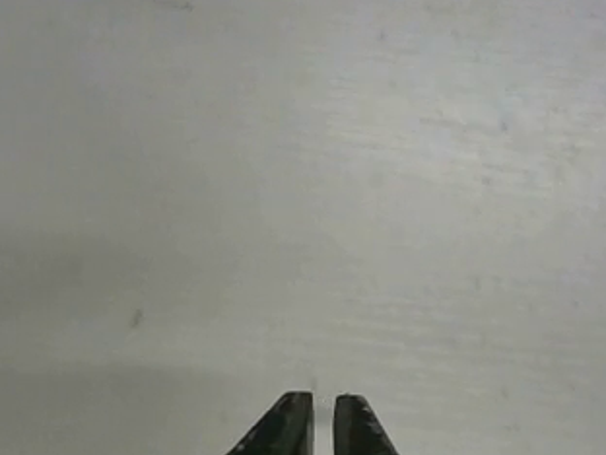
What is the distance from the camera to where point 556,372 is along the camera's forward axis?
9.12 inches

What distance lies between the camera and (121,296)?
0.218 meters

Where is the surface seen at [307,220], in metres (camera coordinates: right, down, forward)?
(0.002, -0.002, 0.223)

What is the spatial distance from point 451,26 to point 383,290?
79mm

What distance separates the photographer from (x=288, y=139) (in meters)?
0.221

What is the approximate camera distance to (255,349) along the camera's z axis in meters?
0.222

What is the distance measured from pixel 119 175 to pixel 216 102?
34mm

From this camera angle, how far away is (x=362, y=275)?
0.737ft

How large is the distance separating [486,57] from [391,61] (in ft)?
0.093

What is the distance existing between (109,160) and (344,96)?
68 millimetres

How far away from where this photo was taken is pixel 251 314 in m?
0.222

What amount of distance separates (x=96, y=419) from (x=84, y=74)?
96 millimetres

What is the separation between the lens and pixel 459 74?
226mm

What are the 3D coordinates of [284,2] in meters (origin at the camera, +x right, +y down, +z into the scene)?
(-0.005, -0.062, 0.220)

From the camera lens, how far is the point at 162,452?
0.722ft

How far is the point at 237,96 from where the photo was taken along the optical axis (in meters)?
0.220

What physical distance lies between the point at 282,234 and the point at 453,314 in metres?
0.057

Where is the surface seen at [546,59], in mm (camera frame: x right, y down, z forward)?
(72, -49, 228)
